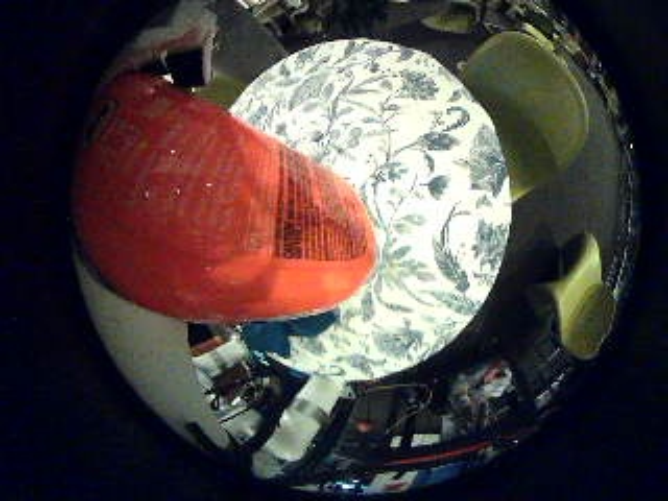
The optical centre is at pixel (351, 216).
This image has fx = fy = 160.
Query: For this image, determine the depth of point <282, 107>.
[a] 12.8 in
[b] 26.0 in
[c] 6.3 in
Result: [a] 12.8 in
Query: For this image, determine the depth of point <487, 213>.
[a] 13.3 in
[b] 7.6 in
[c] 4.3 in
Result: [b] 7.6 in
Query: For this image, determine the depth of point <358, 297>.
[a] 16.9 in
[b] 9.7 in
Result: [b] 9.7 in
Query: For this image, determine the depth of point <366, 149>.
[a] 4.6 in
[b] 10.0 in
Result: [b] 10.0 in
